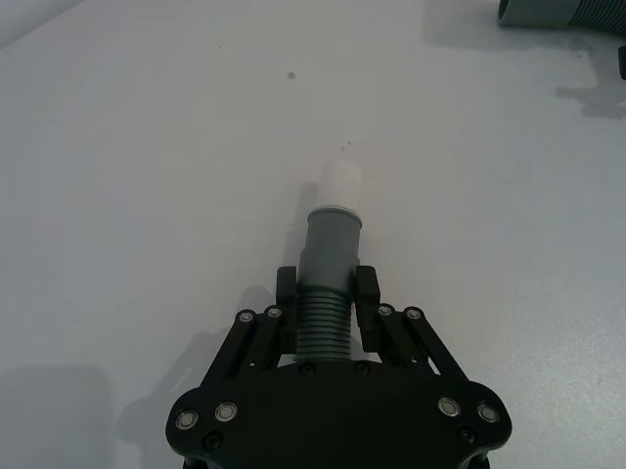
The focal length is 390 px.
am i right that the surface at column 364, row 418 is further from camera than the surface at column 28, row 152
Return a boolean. False
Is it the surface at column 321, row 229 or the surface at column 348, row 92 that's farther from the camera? The surface at column 348, row 92.
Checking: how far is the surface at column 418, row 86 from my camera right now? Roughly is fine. 24 cm.
